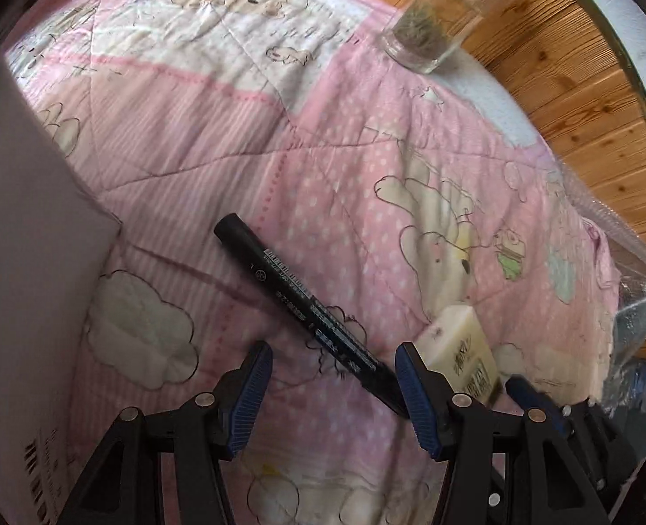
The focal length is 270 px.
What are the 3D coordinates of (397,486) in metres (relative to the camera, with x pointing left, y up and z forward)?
(-0.046, -0.140, 0.122)

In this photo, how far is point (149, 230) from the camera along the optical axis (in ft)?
0.360

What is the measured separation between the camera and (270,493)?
0.330ft

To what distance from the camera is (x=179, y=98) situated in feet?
0.414

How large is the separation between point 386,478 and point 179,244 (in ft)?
0.566

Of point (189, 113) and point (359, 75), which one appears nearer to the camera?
point (189, 113)

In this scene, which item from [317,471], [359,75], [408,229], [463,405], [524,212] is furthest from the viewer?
[524,212]

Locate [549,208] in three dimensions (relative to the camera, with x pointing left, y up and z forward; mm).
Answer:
(-293, 76, 256)

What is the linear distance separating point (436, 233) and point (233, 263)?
0.126m

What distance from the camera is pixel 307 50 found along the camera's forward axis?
16.7cm

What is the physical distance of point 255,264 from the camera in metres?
0.115

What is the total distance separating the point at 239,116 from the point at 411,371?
0.158 m

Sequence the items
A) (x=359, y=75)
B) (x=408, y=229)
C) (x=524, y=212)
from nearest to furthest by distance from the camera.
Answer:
(x=408, y=229), (x=359, y=75), (x=524, y=212)

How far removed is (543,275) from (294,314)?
0.867ft

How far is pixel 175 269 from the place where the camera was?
0.111 metres

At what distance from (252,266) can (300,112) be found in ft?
0.338

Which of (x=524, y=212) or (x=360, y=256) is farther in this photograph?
(x=524, y=212)

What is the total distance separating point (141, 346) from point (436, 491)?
20.9cm

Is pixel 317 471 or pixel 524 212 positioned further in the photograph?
pixel 524 212

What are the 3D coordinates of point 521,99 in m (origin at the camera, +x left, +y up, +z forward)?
(-0.260, 0.224, 0.238)

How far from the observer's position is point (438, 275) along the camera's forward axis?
0.160 metres

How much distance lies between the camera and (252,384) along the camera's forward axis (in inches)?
3.46

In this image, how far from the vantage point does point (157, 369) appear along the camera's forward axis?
3.88 inches
